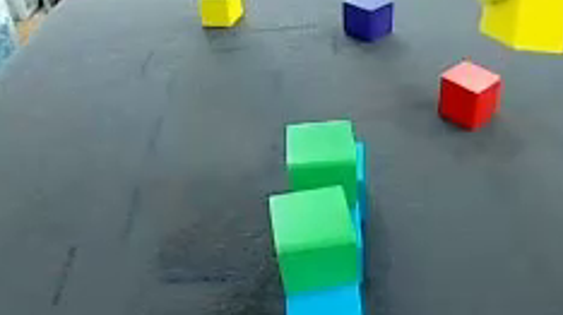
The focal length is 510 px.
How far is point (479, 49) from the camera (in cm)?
40.3
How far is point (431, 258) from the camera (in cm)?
25.7
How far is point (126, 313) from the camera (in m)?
0.237
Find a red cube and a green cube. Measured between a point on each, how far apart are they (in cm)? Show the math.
Red cube: at (470, 90), depth ≈ 30.6 cm
Green cube: at (313, 227), depth ≈ 19.5 cm
Difference in the image plane ≈ 12.5 cm
Depth difference = 30.6 − 19.5 = 11.1 cm
Total distance = √(difference in the image plane² + depth difference²) = √(12.5² + 11.1²) = 16.7 cm
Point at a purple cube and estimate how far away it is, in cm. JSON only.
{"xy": [369, 15], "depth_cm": 39.0}
